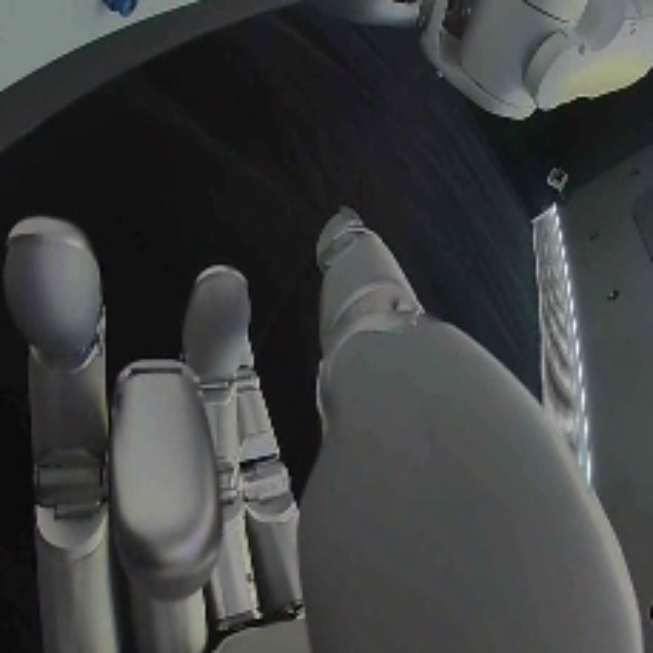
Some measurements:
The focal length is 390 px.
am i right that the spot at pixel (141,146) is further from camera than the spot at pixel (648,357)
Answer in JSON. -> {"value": false}
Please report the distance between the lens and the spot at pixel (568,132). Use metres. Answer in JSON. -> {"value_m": 2.3}
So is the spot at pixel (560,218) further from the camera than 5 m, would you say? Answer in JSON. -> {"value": false}
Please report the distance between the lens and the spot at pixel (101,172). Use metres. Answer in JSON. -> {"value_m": 0.3}
